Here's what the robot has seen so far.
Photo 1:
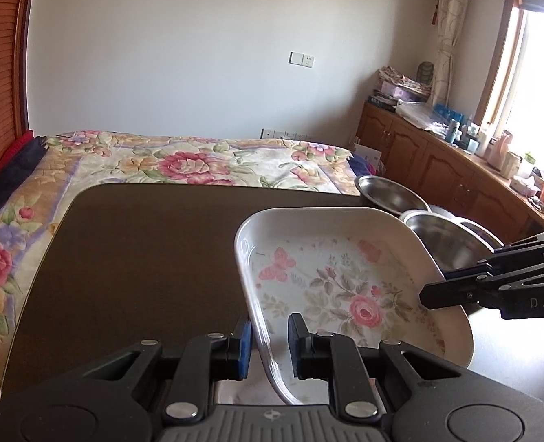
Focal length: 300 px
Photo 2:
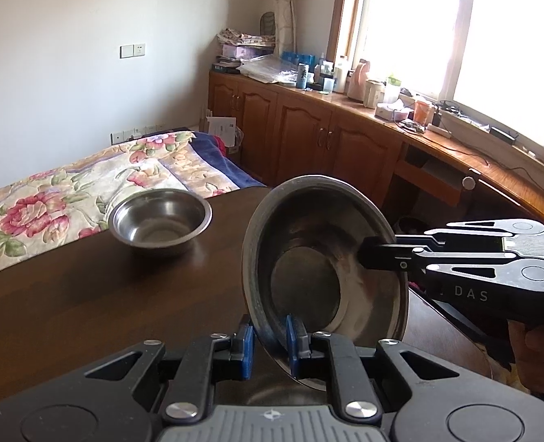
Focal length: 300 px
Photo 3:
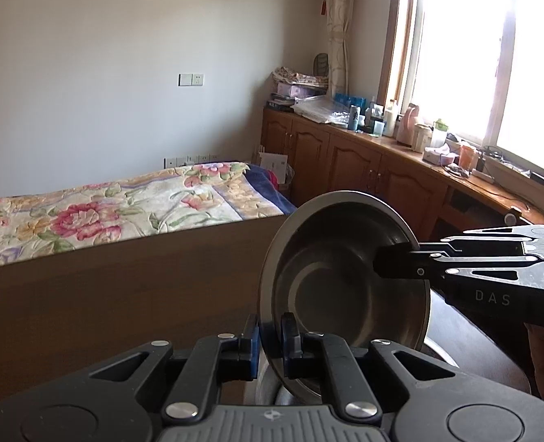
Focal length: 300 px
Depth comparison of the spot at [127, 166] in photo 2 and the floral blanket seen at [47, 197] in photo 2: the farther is the spot at [127, 166] in photo 2.
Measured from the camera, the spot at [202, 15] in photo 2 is 174.5 cm away.
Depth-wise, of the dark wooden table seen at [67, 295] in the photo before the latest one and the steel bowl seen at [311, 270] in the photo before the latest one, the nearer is the steel bowl.
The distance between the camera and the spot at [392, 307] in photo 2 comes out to 19.2 cm.
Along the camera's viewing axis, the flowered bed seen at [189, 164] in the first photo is 111.9 cm out.
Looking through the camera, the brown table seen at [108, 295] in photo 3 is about 30.2 cm away.
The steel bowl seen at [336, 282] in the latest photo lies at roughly 20.0 cm from the camera.
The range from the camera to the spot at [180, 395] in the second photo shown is 6.1 cm.
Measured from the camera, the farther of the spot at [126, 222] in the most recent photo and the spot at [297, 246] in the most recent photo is the spot at [126, 222] in the most recent photo.
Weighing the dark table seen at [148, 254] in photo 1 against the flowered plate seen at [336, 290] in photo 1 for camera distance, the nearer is the flowered plate.
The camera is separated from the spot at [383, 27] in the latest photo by 159.8 cm.
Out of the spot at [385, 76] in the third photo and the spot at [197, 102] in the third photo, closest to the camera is the spot at [385, 76] in the third photo.
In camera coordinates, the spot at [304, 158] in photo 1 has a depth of 137.5 cm.
